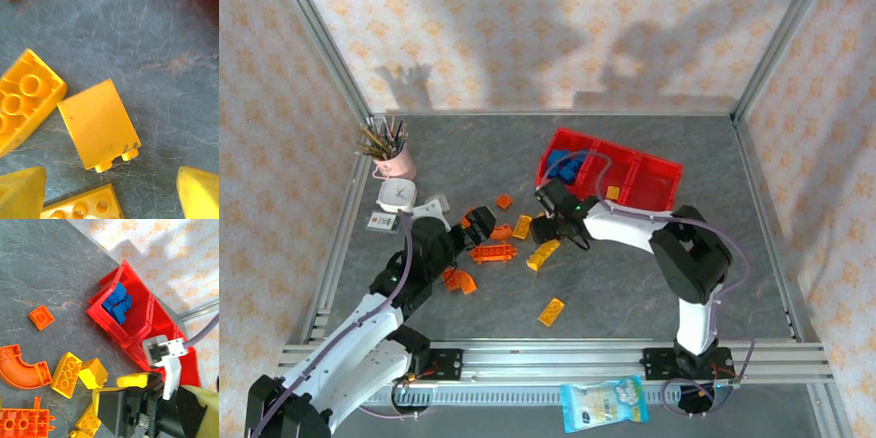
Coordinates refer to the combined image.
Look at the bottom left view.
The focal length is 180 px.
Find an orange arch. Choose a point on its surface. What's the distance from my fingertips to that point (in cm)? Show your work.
Where the fingertips would meet: at (87, 395), depth ~ 9.4 cm
Orange arch: at (19, 367), depth ~ 23.7 cm
Ahead = object depth - fingertip depth = 23.7 - 9.4 = 14.3 cm
Right of the fingertips ~ -8.7 cm
Down from the fingertips ~ 1.6 cm
Distance = sqrt(ahead**2 + right**2 + down**2) = sqrt(14.3**2 + (-8.7)**2 + 1.6**2) = 16.8 cm
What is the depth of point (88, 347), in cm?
35.3
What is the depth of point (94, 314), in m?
0.351
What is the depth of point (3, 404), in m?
0.217
